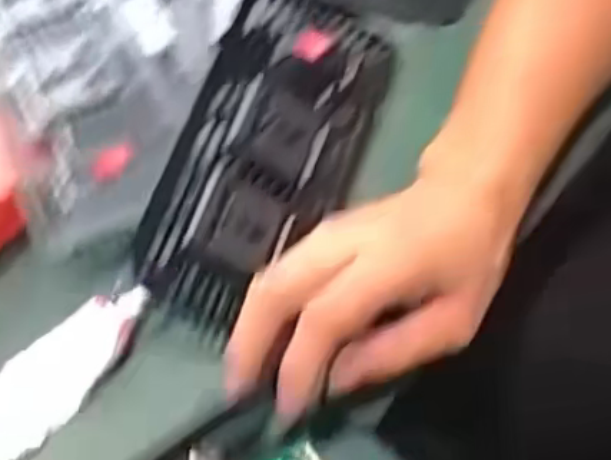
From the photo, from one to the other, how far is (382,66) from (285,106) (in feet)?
0.226

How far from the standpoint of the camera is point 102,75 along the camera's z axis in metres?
0.443

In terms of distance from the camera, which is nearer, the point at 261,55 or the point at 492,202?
the point at 492,202

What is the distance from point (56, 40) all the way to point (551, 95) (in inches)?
9.83

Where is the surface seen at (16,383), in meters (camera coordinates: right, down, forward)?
(-0.139, 0.074, 0.411)

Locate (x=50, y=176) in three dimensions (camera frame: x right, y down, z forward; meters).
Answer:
(-0.124, -0.026, 0.418)

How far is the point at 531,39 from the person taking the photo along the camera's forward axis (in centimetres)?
46.6

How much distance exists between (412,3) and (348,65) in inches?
2.89

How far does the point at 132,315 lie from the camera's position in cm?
41.3

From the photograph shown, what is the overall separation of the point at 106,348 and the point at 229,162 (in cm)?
10.9

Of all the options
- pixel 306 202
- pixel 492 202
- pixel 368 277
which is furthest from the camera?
pixel 306 202

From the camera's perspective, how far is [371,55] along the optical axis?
1.585ft

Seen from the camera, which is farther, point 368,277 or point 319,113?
point 319,113

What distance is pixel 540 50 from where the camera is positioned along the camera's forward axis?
18.25 inches

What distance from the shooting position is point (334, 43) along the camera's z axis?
0.471 meters

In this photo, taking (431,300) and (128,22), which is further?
(128,22)

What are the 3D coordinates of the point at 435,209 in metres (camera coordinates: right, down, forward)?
(0.057, -0.009, 0.394)

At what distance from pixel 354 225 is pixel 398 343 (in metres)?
0.054

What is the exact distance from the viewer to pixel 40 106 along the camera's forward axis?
1.398 feet

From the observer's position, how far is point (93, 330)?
41.6 centimetres

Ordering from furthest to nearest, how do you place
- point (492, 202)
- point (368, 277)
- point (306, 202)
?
point (306, 202)
point (492, 202)
point (368, 277)

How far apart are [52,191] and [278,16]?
5.97 inches

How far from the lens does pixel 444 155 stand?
0.437m
